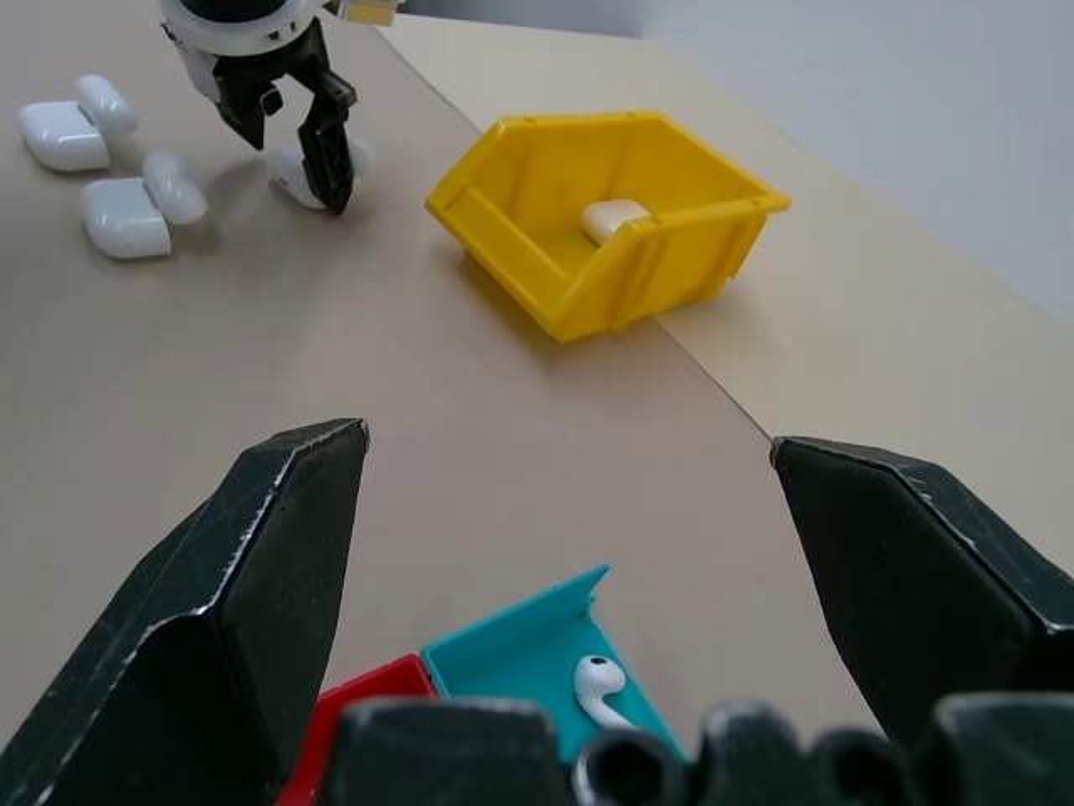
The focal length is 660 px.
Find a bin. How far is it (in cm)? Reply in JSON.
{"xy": [534, 214], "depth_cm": 41.5}
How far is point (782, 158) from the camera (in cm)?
67.2
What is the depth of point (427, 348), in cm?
32.4
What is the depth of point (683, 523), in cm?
28.2
